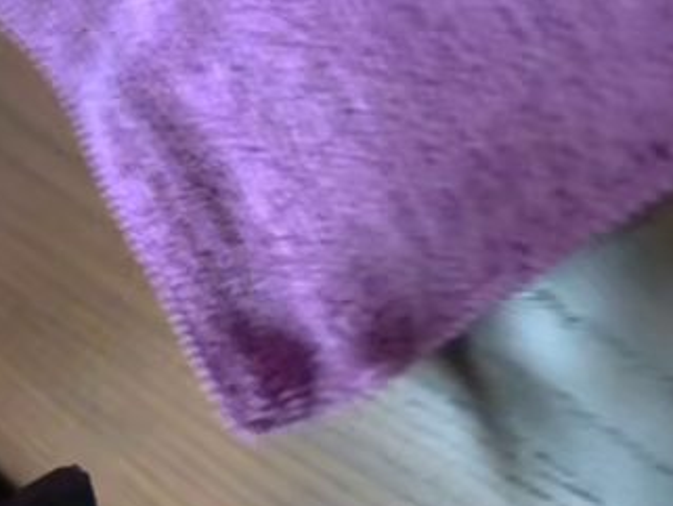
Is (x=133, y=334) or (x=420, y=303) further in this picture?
(x=133, y=334)

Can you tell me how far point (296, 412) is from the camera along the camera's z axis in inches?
5.18

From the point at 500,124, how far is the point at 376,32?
26 mm

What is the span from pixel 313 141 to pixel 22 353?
0.13 metres

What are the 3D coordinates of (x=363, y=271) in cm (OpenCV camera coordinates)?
(0.5, 0.3, 11.7)

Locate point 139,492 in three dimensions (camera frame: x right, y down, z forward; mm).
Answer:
(-51, 63, 181)

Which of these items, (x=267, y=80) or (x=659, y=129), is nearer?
(x=659, y=129)

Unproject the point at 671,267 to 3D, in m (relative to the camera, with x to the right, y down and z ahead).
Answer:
(0.046, 0.002, 0.090)

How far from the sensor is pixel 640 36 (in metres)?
0.09

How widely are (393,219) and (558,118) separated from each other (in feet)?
0.10

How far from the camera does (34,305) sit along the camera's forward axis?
0.638ft

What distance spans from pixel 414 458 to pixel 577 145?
0.06 meters

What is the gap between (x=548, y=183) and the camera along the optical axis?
96 millimetres

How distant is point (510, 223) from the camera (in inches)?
3.99

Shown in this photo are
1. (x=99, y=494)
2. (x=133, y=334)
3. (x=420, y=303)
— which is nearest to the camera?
(x=420, y=303)

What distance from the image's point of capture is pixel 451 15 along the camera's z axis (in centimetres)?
10.0

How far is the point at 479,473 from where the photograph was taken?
0.12 metres

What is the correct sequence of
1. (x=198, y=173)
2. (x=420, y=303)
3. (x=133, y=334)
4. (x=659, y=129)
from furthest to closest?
(x=133, y=334)
(x=198, y=173)
(x=420, y=303)
(x=659, y=129)

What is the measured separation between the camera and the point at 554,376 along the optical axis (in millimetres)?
103

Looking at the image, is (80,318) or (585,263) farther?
(80,318)

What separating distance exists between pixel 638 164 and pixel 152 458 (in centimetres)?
13.8

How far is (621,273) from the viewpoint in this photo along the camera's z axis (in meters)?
0.09

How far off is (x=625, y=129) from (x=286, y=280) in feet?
0.21
